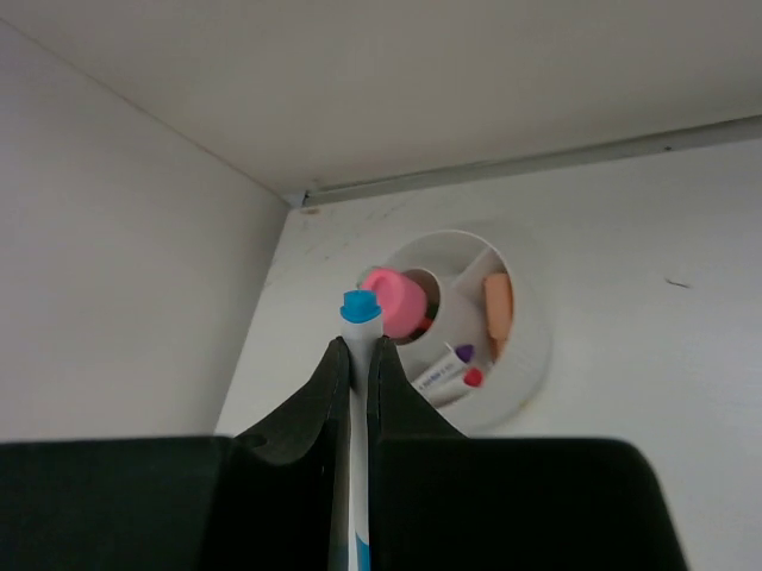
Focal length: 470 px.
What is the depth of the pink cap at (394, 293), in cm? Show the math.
True size ≈ 4.9 cm
Opposite edges: (381, 268), (414, 330)
Size in the image = √((414 - 381)² + (330 - 268)²) = 70 px
Distance from the camera = focal length · true size / size in the image = 470 · 4.9 / 70 = 32.9 cm
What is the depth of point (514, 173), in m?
0.49
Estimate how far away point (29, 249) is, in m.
0.51
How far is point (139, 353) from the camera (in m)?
0.60
